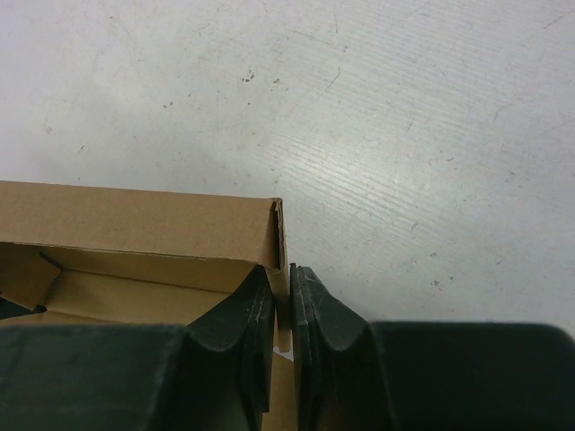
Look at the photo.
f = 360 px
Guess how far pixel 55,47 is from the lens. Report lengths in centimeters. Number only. 36.8
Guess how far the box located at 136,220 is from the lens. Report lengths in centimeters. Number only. 10.9
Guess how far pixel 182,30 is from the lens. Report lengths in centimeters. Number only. 31.9
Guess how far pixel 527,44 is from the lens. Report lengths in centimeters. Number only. 22.9
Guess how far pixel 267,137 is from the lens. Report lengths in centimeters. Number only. 27.9
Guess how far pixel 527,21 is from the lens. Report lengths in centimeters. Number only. 23.0
